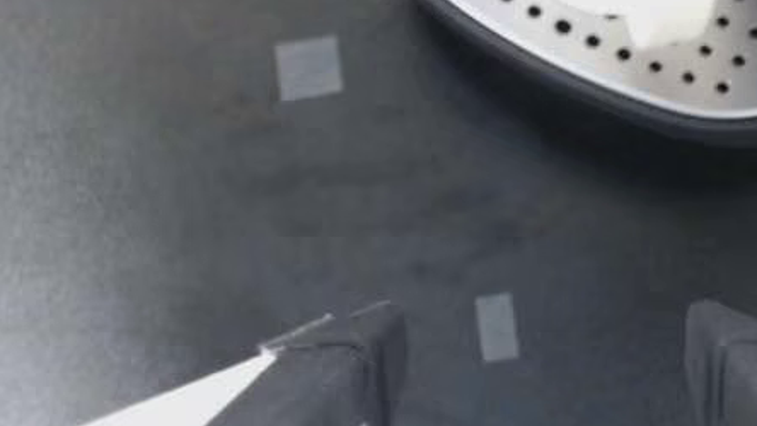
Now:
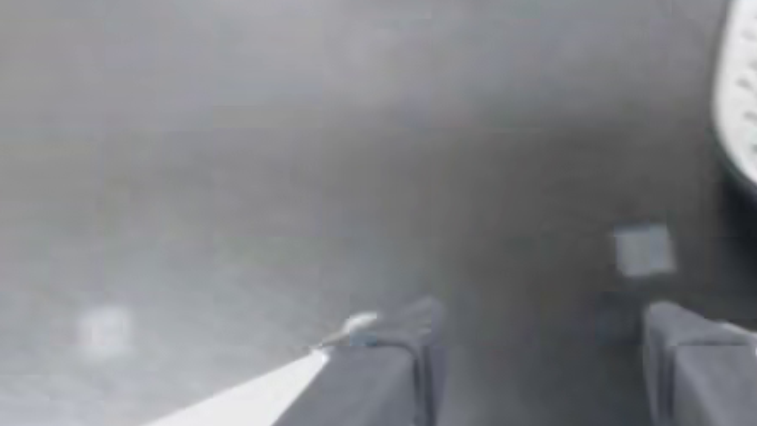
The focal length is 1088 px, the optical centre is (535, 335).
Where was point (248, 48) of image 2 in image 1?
out of view
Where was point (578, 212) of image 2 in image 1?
[233, 20]
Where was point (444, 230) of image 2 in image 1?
[67, 44]
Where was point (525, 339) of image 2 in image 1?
[167, 181]
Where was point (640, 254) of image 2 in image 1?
[305, 72]
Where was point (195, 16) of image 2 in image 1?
out of view
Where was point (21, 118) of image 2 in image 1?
out of view
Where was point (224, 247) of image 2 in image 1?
out of view
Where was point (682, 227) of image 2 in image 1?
[357, 39]
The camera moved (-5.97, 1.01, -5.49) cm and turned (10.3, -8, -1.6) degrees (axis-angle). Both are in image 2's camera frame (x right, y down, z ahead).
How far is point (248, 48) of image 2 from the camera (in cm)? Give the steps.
Same point in image 1: out of view, so can't triangulate
Depth by eye ≈ 47.6 cm
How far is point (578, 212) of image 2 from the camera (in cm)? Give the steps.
Same point in image 1: (233, 20)
Lens distortion: small
Without the rotation = (233, 20) rotated by (-10.3, 8, 1.6) degrees = (405, 224)
Disparity in x = 405 − 578 = -173 px
Pixels from centre = 405 − 535 = -130 px
Depth = (focal length × move right − pixels from centre × move ahead) / disparity = (1088 × (-5.97) − (-130) × (-5.49)) / (-173) = (-6495.36 − 713.7) / (-173) = -7209.06 / (-173) = 41.7 cm
